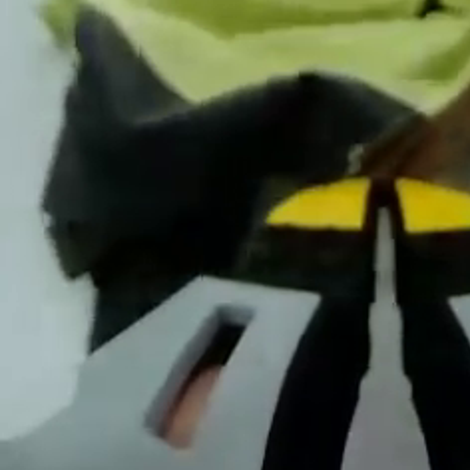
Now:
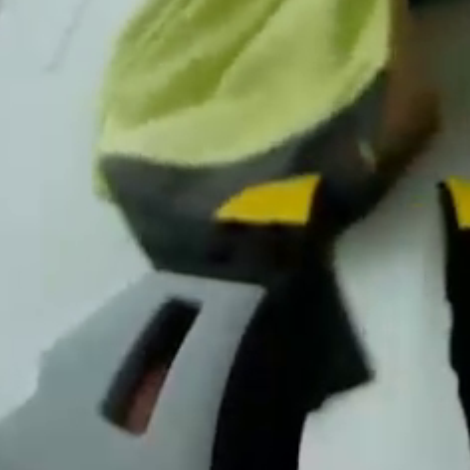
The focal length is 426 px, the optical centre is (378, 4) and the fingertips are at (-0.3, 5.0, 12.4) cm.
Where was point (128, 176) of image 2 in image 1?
[106, 50]
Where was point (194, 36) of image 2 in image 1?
out of view
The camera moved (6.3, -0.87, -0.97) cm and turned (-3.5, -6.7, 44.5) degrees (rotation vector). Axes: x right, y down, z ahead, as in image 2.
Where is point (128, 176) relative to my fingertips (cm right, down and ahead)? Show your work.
Match in image 1: (106, 50)
Lens distortion: too large to triangulate
Depth ≈ 14.5 cm
Right of the camera ≈ -10.5 cm
Down from the camera ≈ 7.2 cm
From the fingertips = (right, down, depth) - fingertips = (-10.5, 7.2, 14.5) - (-0.3, 5.0, 12.4) = (-10.2, 2.2, 2.1) cm
Is that point where the fingertips would close? no
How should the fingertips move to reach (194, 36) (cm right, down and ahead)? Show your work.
Match in image 1: out of view, so can't triangulate
Depth ≈ 21.4 cm
Right of the camera ≈ -9.9 cm
Down from the camera ≈ 1.7 cm
From the fingertips = (right, down, depth) - fingertips = (-9.9, 1.7, 21.4) - (-0.3, 5.0, 12.4) = (-9.6, -3.3, 9.0) cm
Is that point where the fingertips would close? no
